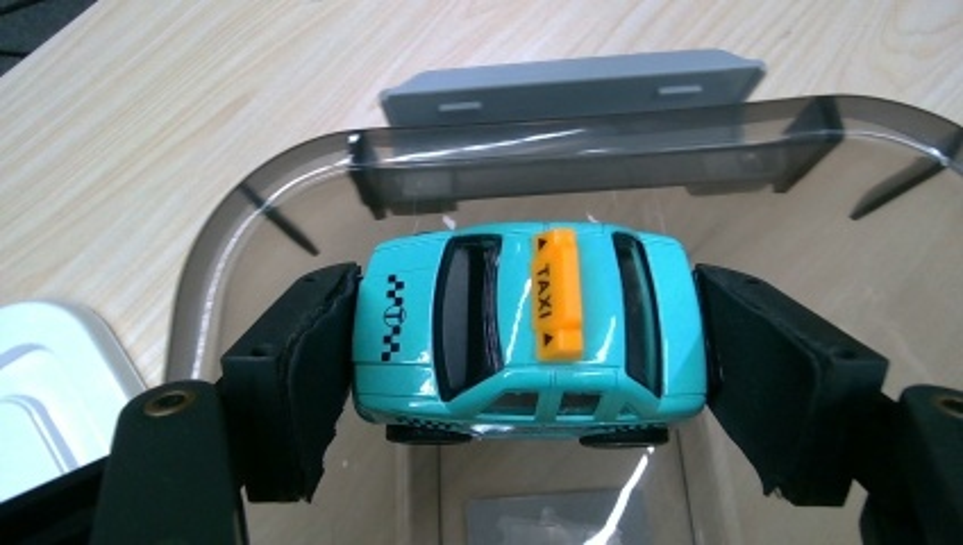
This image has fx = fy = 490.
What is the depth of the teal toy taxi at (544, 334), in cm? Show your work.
Physical span: about 6.2 cm
Edge pixels: (355, 334), (702, 334)
Apparent span = 702 - 355 = 347 px
Distance from the camera = focal length * physical span / apparent span = 490 * 6.2 / 347 = 8.8 cm
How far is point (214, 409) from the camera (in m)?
0.06
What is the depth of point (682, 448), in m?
0.20
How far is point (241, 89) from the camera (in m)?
0.26
